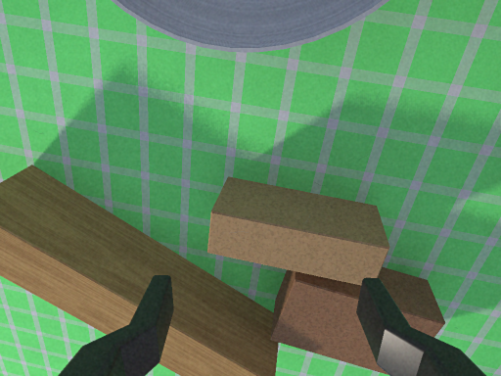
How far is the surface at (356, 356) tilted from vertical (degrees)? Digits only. 90
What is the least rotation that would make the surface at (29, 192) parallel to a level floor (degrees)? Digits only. 90
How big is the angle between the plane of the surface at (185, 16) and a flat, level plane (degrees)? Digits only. 55
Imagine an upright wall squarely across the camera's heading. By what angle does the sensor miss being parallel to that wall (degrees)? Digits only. 61
